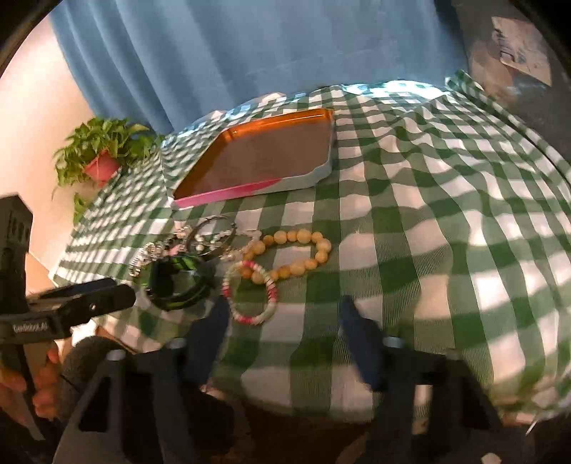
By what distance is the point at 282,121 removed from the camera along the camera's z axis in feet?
1.343

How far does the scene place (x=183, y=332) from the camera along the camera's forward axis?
17.4 cm

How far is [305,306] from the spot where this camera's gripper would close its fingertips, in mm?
35

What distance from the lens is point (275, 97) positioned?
1.886ft

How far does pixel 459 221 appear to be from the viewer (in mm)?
139

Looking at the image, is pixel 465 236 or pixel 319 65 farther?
pixel 319 65

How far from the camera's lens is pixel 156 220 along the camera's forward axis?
1.029ft

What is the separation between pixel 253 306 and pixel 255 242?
0.060 metres

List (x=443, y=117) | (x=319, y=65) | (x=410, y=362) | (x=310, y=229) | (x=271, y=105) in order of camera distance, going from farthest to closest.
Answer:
(x=271, y=105), (x=319, y=65), (x=443, y=117), (x=310, y=229), (x=410, y=362)

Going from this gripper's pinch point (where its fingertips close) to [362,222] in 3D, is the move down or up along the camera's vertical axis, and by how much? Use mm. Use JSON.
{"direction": "up", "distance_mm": 54}

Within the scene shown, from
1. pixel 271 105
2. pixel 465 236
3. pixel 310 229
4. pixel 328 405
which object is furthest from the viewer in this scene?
pixel 271 105

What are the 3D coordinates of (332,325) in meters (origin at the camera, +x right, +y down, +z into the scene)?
(0.033, 0.057, 0.141)

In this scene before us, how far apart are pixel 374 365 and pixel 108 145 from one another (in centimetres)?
85.4

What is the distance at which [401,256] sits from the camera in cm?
15.1

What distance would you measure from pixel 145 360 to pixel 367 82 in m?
0.615

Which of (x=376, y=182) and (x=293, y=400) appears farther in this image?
(x=376, y=182)

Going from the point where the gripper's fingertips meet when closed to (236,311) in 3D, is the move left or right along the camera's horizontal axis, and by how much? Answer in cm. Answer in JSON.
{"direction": "left", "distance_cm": 4.1}

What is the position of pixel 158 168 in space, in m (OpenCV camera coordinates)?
(-0.343, -0.202, 0.506)

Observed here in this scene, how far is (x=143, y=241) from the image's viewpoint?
0.959 feet

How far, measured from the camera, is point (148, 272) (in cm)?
18.5

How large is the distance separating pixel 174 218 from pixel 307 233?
21.6 centimetres

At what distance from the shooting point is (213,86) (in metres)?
0.522

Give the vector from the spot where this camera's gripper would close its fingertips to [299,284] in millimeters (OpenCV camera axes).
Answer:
(11, -3, 43)

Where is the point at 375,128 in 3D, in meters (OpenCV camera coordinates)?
(0.147, -0.184, 0.299)

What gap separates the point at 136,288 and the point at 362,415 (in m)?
0.277

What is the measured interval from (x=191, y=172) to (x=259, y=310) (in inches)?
11.90

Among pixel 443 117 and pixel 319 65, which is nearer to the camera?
pixel 443 117
